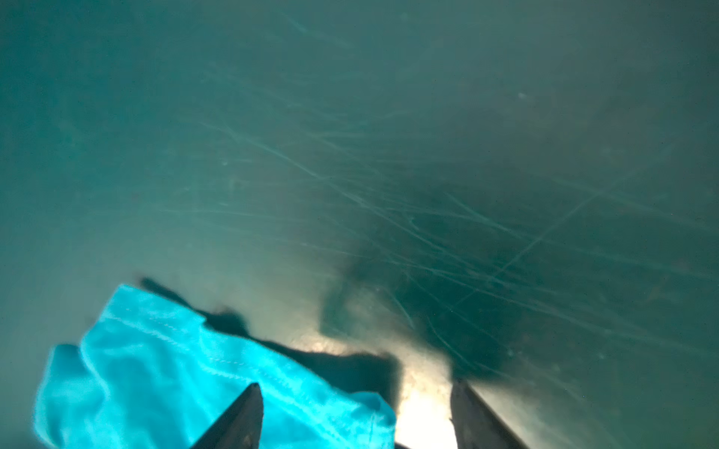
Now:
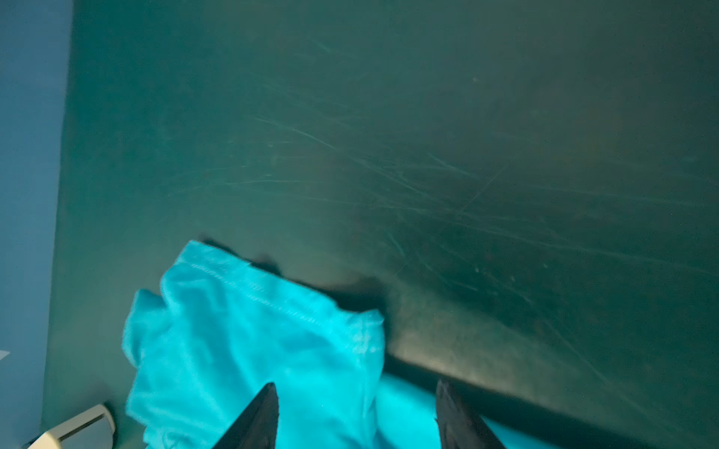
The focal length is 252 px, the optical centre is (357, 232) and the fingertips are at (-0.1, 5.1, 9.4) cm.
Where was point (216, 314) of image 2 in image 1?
[162, 390]
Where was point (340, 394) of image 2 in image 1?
out of view
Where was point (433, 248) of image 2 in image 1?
[453, 321]
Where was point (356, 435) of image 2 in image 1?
out of view
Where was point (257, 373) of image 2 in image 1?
out of view
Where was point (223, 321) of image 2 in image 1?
[172, 398]
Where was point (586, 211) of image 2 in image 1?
[663, 293]
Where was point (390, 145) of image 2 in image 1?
[396, 179]
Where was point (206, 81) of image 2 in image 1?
[125, 61]
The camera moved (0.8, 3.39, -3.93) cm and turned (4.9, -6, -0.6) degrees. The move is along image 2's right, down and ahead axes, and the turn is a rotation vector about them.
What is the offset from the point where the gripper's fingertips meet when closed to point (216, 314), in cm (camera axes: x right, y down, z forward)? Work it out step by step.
Same point in image 1: (162, 390)
Lens distortion: small
With the camera's turn undone = (162, 390) rotated by (-4.9, 6, 0.6) degrees = (190, 407)
Disparity in y = 407 - 314 = 93 px
Pixels from centre = 407 - 232 = 175 px
Depth = (focal length * move down - pixels from centre * move ahead) / disparity = (252 * 3.39 - 175 * (-3.93)) / 93 = (854.28 - (-687.75)) / 93 = 1542.03 / 93 = 16.6 cm
Right of the camera: about -9.3 cm
Down from the camera: about 5.0 cm
Offset = (right, down, depth) - fingertips = (-9.3, 5.0, 16.6) - (-0.1, 5.1, 9.4) = (-9.2, -0.1, 7.2) cm
If I closed now, would that point be between the fingertips? no
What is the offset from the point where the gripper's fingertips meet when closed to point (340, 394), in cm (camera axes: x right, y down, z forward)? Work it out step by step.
Same point in image 1: out of view, so can't triangulate
Depth: about 14.1 cm
Right of the camera: about -0.9 cm
Down from the camera: about 8.4 cm
Offset = (right, down, depth) - fingertips = (-0.9, 8.4, 14.1) - (-0.1, 5.1, 9.4) = (-0.8, 3.3, 4.7) cm
If I closed now, would that point be between the fingertips? no
